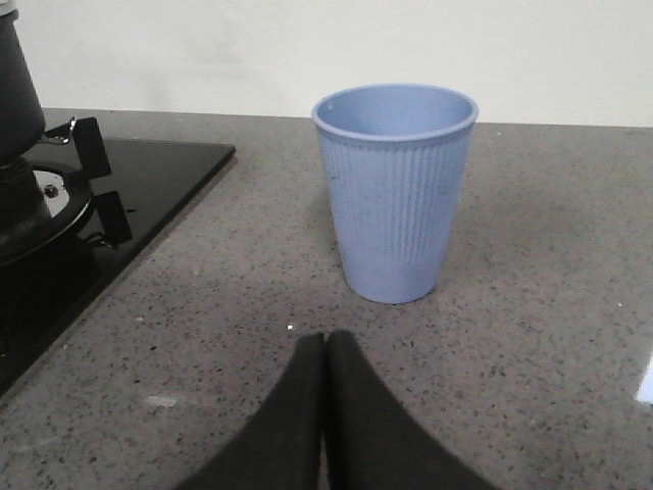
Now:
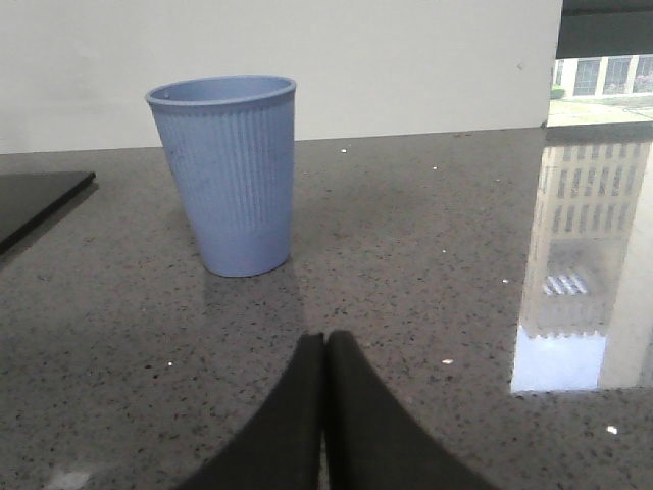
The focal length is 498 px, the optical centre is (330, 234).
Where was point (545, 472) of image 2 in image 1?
out of view
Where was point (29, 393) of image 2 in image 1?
[186, 414]
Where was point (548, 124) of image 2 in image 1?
out of view
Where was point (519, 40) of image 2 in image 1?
out of view
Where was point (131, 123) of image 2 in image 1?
[270, 91]
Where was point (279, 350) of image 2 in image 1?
[430, 412]
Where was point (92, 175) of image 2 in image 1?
[232, 149]
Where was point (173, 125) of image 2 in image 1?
[341, 153]
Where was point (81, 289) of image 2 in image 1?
[228, 292]
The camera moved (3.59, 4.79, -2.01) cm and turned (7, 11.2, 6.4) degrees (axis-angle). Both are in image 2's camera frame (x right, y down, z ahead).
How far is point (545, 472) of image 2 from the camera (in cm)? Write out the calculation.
Match in image 1: out of view, so can't triangulate
Depth ~ 17.3 cm
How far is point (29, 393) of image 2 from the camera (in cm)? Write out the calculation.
Match in image 1: (186, 414)
Lens distortion: small
Without the rotation = (186, 414) rotated by (-7, -11.2, -6.4) degrees = (89, 528)
Disparity in y = 528 - 393 = 135 px
Pixels from centre = 528 - 234 = 294 px
Depth = (focal length * move down - pixels from centre * move ahead) / disparity = (498 * 4.79 - 294 * (-2.01)) / 135 = (2385.42 - (-590.94)) / 135 = 2976.36 / 135 = 22.0 cm
